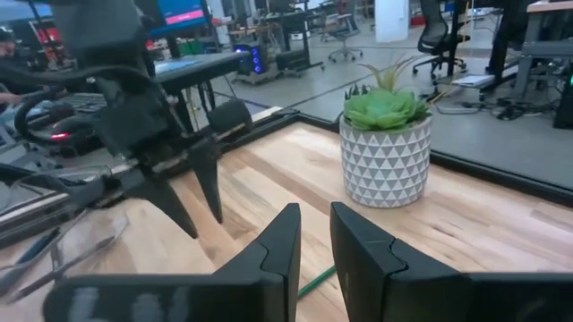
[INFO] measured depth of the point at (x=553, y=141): 206.3 centimetres
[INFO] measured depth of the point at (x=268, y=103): 390.9 centimetres
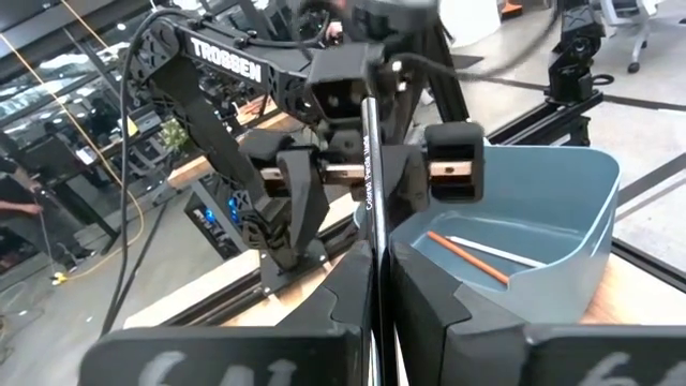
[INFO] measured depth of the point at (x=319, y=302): 6.7 centimetres
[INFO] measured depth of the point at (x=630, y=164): 169.9 centimetres
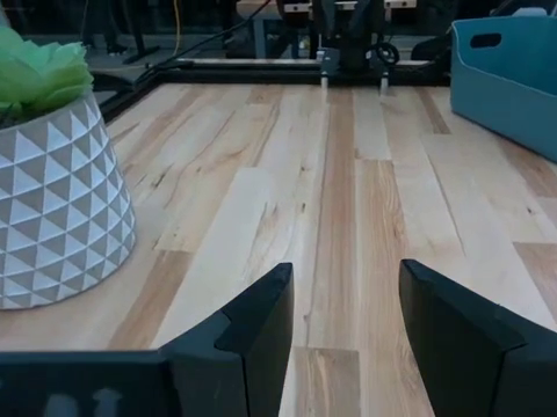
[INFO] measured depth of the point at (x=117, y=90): 64.0 centimetres
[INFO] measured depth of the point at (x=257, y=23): 190.1 centimetres
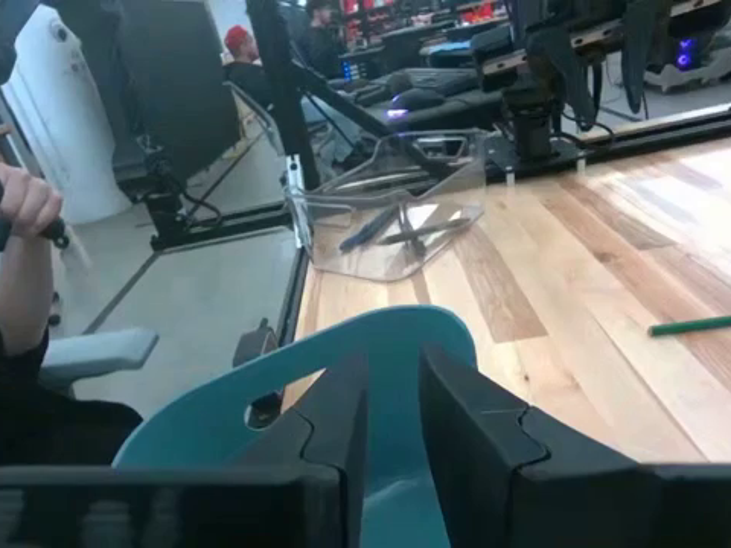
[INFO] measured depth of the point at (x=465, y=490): 7.6 centimetres
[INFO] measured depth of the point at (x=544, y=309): 46.5 centimetres
